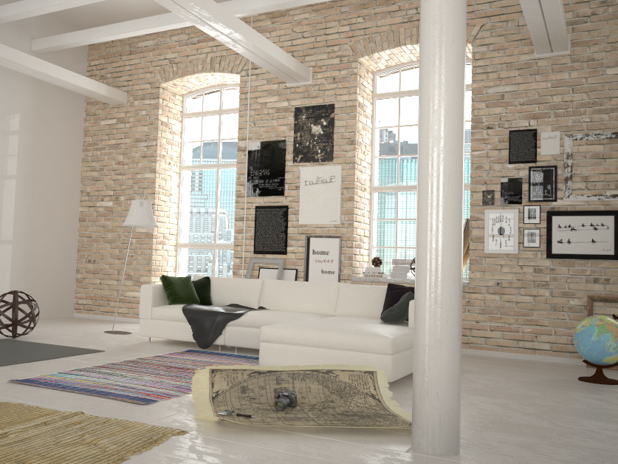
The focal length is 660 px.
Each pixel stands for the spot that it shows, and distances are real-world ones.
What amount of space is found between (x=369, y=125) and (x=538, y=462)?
6406mm

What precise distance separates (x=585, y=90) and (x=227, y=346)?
16.2 ft

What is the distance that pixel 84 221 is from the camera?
1054 centimetres

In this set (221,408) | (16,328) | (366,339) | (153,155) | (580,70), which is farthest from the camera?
(153,155)

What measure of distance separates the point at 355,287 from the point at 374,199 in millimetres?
2358

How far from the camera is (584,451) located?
373 centimetres

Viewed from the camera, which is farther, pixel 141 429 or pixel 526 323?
pixel 526 323

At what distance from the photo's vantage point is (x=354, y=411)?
4.36 metres

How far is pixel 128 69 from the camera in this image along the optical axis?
409 inches

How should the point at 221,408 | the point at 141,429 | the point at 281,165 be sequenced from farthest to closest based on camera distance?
1. the point at 281,165
2. the point at 221,408
3. the point at 141,429

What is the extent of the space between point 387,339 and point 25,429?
281 cm

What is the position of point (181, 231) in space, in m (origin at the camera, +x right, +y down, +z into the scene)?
(-2.08, -0.01, 10.59)

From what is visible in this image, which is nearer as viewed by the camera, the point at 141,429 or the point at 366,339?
the point at 141,429

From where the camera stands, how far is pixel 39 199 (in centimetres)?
978

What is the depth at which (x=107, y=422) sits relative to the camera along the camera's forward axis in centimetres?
361

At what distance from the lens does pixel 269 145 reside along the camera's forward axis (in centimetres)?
925

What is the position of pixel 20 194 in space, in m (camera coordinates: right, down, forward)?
(-4.32, -0.56, 9.42)

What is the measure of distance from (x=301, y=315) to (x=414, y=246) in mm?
2832

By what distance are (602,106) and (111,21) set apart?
713 cm

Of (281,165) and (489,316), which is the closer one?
(489,316)

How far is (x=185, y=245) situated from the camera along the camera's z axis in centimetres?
1049

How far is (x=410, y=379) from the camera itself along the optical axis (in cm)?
587

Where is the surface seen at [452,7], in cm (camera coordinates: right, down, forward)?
(74, -118, 356)
